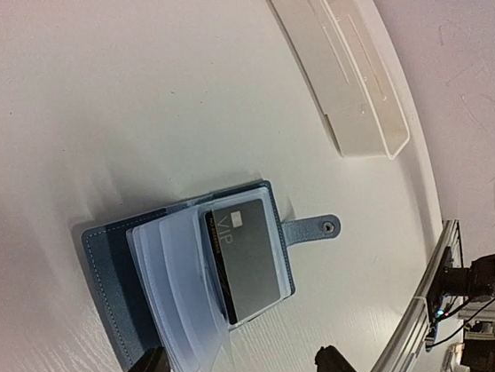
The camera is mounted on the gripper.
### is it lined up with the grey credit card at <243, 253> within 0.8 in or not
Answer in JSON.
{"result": false}

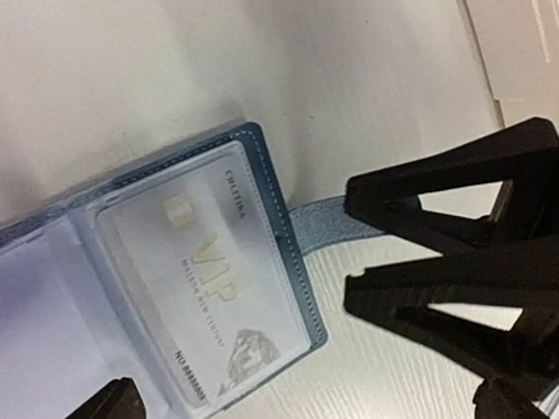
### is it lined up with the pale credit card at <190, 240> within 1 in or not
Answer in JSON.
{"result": false}

